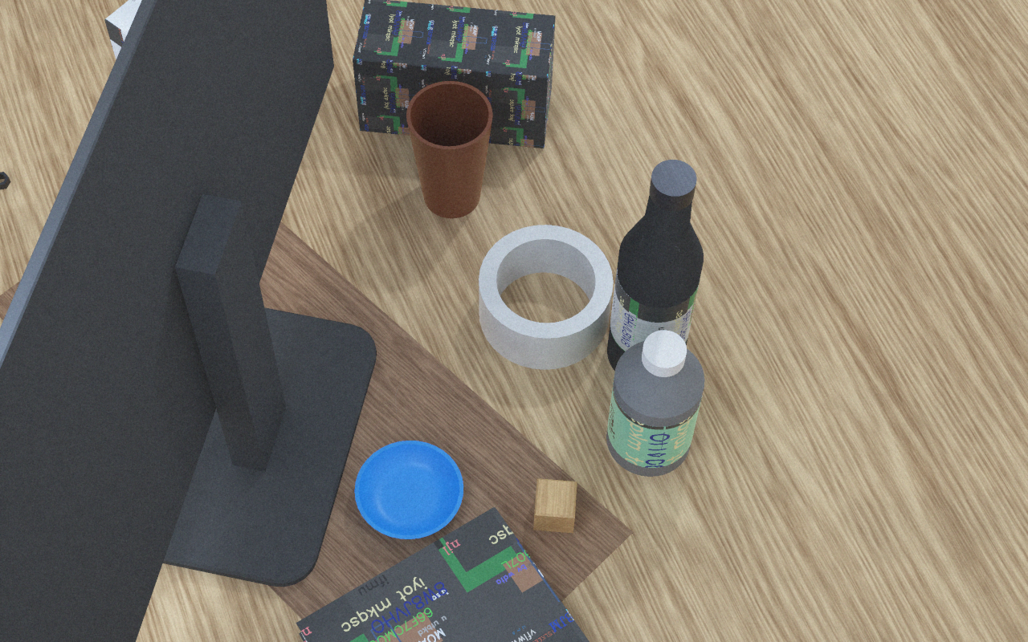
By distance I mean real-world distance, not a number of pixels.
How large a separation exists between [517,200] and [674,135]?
149mm

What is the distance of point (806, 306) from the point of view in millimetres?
1332

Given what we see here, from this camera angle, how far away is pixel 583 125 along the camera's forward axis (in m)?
1.422

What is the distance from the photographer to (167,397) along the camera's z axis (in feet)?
3.446

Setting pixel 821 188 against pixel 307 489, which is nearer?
pixel 307 489

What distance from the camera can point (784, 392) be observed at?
129.2cm

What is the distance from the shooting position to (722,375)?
1299 mm

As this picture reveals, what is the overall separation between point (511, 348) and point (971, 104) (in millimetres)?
470

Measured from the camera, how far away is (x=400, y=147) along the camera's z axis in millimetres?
1407

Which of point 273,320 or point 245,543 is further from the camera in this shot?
point 273,320

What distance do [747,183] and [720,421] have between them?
226 mm

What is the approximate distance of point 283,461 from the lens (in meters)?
1.244

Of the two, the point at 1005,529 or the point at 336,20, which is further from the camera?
the point at 336,20

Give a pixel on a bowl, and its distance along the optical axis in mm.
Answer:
(409, 489), 1240 mm

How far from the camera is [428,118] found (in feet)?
4.358

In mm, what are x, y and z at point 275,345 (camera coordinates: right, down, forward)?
(-183, 19, 1294)

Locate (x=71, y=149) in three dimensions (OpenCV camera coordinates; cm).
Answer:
(-36.8, -14.3, 140.1)

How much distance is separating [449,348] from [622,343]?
14.2cm
